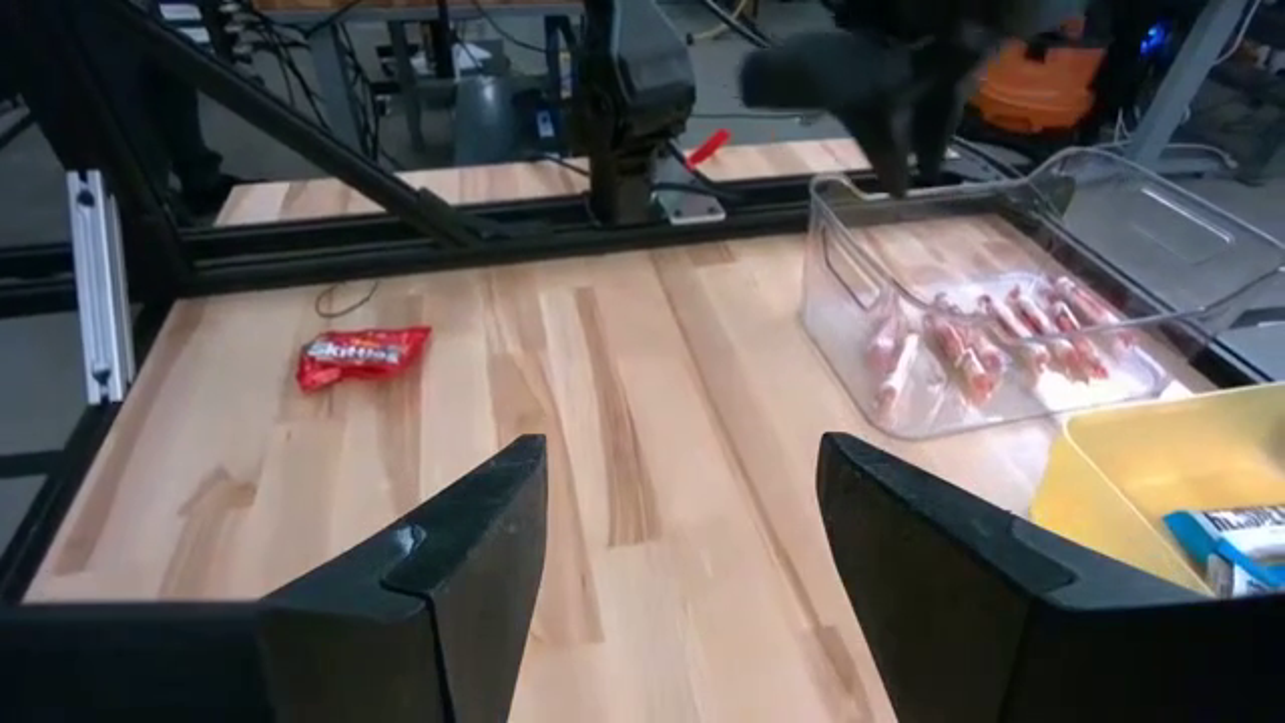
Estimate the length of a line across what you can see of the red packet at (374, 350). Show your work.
True size ≈ 8.3 cm
Edge pixels: (299, 365), (427, 341)
Size in the image = √((427 - 299)² + (365 - 341)²) = 130 px
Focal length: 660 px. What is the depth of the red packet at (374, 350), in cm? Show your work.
Depth = focal length × true size / size in the image = 660 × 8.3 / 130 = 42.1 cm
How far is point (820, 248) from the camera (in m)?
0.435
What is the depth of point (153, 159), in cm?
45.0
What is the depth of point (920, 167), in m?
0.383
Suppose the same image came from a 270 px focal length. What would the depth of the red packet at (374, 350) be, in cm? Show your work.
Depth = focal length × true size / size in the image = 270 × 8.3 / 130 = 17.2 cm
